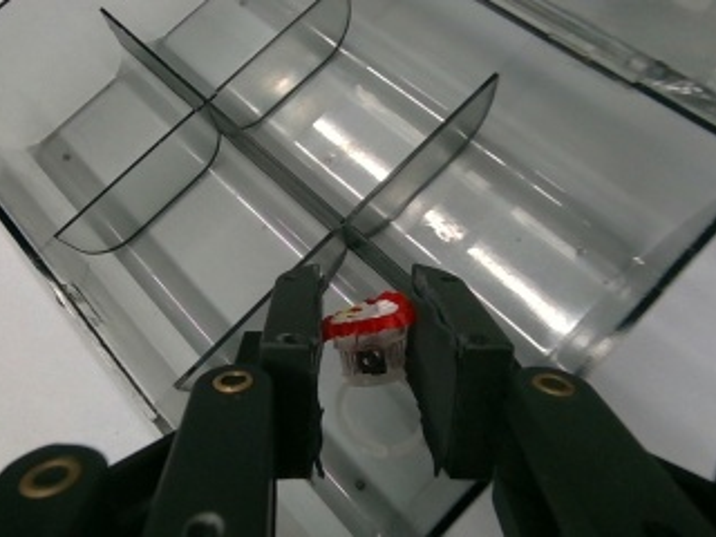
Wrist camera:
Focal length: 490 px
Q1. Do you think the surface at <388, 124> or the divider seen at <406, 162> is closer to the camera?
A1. the divider seen at <406, 162>

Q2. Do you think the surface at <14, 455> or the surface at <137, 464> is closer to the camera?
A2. the surface at <137, 464>

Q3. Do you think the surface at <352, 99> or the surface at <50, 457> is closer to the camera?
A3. the surface at <50, 457>

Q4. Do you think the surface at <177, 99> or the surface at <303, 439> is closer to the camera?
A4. the surface at <303, 439>

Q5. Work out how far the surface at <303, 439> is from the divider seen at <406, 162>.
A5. 7.9 centimeters

